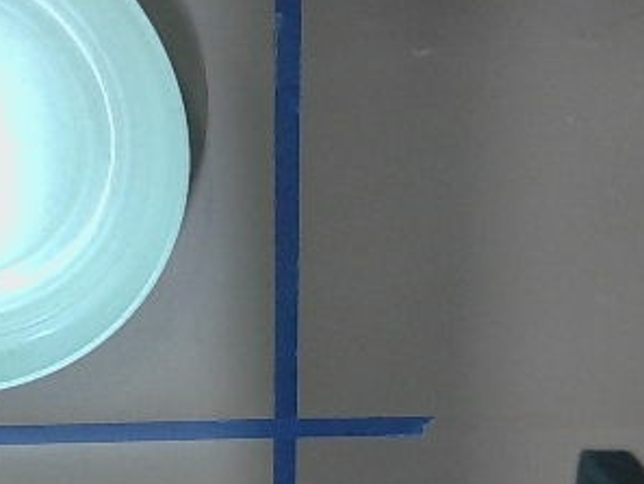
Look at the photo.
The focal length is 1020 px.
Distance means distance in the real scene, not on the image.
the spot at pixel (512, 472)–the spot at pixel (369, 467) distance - 6.3 centimetres.
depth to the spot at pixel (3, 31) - 35.5 centimetres.
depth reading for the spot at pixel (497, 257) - 41.9 centimetres.
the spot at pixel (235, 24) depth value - 37.0 centimetres.
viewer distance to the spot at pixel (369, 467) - 45.4 centimetres.
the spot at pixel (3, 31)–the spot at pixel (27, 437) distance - 17.9 centimetres.
